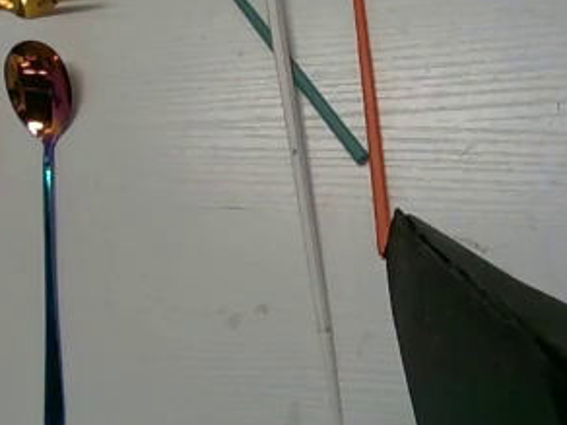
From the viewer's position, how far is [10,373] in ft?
1.33

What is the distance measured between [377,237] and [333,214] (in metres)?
0.02

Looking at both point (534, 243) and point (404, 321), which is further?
point (534, 243)

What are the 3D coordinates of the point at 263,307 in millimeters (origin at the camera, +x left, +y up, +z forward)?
(11, -46, 376)

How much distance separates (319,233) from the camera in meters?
0.37

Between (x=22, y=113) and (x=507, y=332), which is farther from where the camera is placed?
(x=22, y=113)

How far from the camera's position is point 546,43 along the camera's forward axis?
13.98 inches

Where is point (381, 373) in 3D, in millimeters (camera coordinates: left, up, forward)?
(-44, -73, 361)

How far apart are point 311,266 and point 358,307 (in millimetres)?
29

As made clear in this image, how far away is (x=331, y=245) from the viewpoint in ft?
1.22

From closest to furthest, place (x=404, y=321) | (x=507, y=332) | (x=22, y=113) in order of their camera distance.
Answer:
(x=507, y=332) < (x=404, y=321) < (x=22, y=113)

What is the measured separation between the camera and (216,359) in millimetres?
379

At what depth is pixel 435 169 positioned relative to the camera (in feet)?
1.19

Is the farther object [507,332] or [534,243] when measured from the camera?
[534,243]

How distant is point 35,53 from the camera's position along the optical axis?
1.289 ft

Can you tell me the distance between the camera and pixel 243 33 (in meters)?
0.39

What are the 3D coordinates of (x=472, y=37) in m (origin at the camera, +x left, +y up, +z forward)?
(-0.089, 0.083, 0.363)

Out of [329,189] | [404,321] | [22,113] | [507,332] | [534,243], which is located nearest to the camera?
[507,332]

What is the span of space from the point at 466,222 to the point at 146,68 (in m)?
0.18

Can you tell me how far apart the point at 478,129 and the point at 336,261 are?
0.09 meters

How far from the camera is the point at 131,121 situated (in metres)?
0.40

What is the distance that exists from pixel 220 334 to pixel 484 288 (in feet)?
0.93

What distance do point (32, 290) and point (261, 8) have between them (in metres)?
0.20
